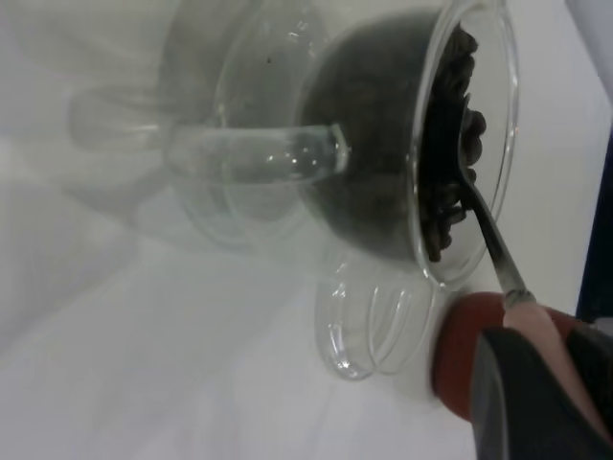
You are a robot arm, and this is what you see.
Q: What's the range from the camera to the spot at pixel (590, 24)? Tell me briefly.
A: The camera is separated from the spot at pixel (590, 24) by 65.6 centimeters.
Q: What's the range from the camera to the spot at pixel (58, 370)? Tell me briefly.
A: The camera is separated from the spot at pixel (58, 370) by 16.6 centimeters.
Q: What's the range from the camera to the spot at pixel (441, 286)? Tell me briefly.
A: The camera is separated from the spot at pixel (441, 286) by 17.9 centimeters.
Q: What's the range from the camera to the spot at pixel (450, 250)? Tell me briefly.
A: The camera is separated from the spot at pixel (450, 250) by 19.8 centimeters.
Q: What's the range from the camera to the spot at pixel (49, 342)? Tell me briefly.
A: The camera is separated from the spot at pixel (49, 342) by 16.2 centimeters.
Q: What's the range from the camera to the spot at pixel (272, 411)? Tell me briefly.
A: The camera is separated from the spot at pixel (272, 411) by 25.8 centimeters.
